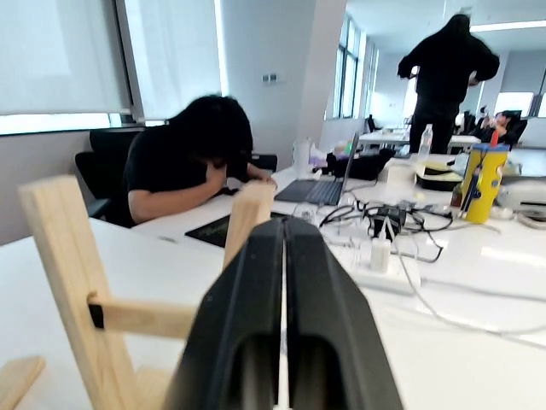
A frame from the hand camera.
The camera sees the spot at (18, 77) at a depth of 133.0cm.
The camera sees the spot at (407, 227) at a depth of 70.0cm.
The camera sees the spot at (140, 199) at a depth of 79.0cm.
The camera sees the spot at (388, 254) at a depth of 45.0cm.
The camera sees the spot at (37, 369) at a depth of 29.7cm.
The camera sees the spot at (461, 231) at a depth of 67.4cm.
